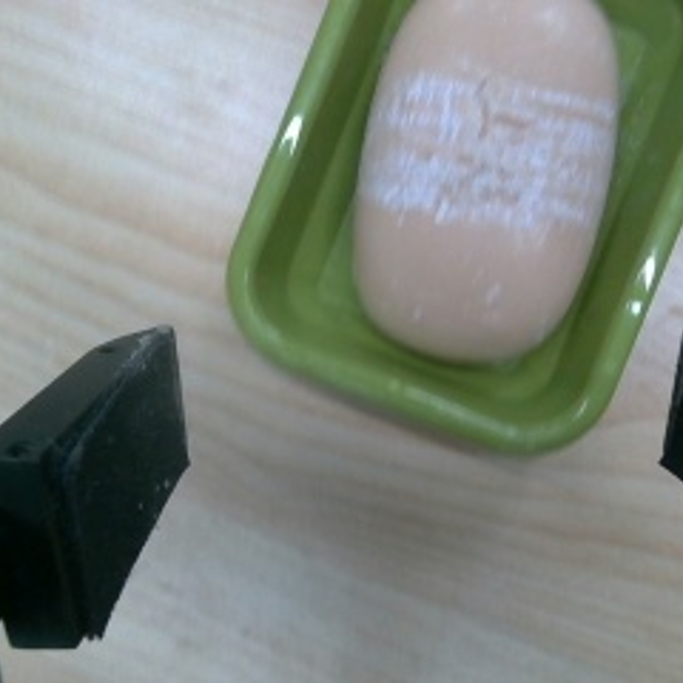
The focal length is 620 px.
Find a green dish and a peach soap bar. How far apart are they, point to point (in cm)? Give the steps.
Green dish: at (519, 405), depth ≈ 14.9 cm
Peach soap bar: at (488, 160), depth ≈ 13.4 cm
Gap across the image ≈ 5.5 cm
Depth gap = 14.9 − 13.4 = 1.5 cm
Distance = √(gap across the image² + depth gap²) = √(5.5² + 1.5²) = 5.7 cm
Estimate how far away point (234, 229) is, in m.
0.17
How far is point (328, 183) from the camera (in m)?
0.16
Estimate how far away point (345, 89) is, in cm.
15.0
